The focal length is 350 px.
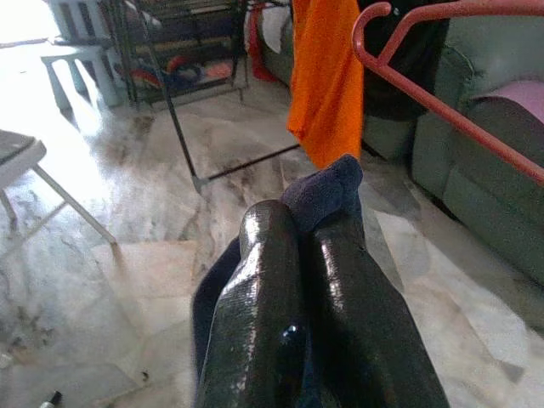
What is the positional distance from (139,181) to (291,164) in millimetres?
553

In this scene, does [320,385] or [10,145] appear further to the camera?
[10,145]

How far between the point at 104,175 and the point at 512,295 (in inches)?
52.63

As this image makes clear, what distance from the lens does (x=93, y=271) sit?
935mm

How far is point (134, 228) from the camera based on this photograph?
1050mm

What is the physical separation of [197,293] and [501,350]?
93.9 centimetres

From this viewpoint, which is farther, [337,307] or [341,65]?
[341,65]

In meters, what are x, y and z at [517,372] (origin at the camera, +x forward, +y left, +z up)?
(0.769, -0.542, -0.378)

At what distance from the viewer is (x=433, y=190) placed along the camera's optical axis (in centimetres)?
110.2

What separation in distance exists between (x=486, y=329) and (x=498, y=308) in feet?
0.251

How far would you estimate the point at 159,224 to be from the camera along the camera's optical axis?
1.061m

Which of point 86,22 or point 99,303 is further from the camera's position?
point 86,22

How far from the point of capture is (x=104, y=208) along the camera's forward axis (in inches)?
43.90

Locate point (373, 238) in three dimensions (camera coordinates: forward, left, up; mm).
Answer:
(1040, -298, -105)

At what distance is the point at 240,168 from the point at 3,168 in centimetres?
72.0

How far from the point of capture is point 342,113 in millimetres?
808

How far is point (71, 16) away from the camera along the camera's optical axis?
155.9 cm

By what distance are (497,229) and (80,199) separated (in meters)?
1.277

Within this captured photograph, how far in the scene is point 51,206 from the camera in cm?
112.6

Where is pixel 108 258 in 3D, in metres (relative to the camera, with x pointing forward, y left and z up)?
(0.966, 0.470, -0.155)

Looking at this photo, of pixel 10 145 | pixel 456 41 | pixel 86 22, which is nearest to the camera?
pixel 10 145

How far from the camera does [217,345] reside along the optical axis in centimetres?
5.8

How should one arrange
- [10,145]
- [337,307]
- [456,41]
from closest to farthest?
[337,307], [10,145], [456,41]
